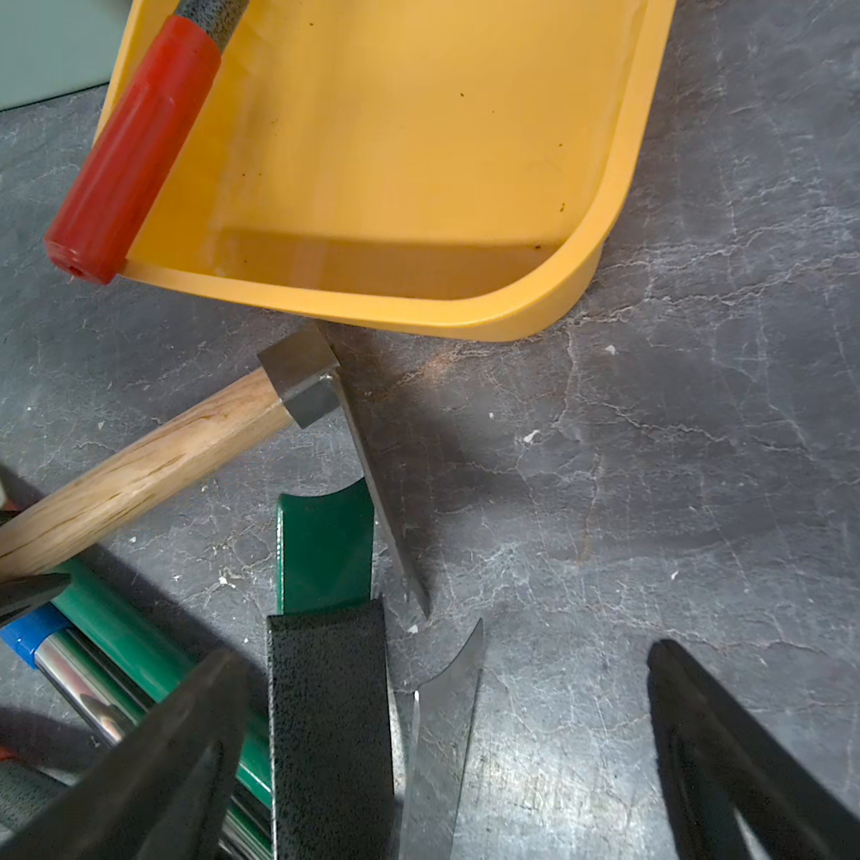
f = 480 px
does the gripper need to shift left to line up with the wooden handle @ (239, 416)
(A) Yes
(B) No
A
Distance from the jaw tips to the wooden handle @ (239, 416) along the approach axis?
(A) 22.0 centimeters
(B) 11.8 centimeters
B
